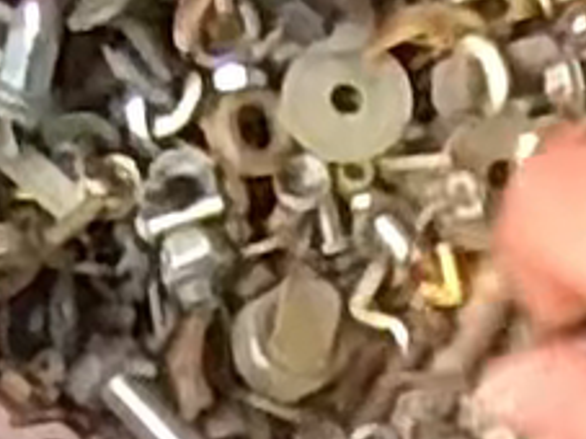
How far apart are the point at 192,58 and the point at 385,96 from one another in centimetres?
3.9

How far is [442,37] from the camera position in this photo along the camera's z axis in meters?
0.379

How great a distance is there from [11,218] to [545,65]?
0.350ft

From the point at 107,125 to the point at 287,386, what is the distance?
61 millimetres

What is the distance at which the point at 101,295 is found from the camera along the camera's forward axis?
1.265ft

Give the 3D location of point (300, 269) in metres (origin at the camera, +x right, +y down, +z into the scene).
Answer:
(0.001, 0.010, 0.389)

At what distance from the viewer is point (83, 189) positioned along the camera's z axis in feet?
1.248

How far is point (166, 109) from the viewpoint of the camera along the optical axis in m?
0.381

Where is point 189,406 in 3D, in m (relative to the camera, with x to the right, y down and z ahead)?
(-0.020, 0.036, 0.379)

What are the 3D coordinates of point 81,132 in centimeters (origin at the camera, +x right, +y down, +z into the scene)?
(-4.1, -1.7, 37.6)

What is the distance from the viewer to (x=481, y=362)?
15.48 inches

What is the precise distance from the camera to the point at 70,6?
0.364 meters

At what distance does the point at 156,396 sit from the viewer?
1.267 ft

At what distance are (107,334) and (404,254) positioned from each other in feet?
0.197

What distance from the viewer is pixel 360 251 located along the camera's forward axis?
390 mm

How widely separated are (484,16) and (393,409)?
79 millimetres

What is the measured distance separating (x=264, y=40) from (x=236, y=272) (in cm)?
4.5

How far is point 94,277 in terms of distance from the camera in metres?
0.385
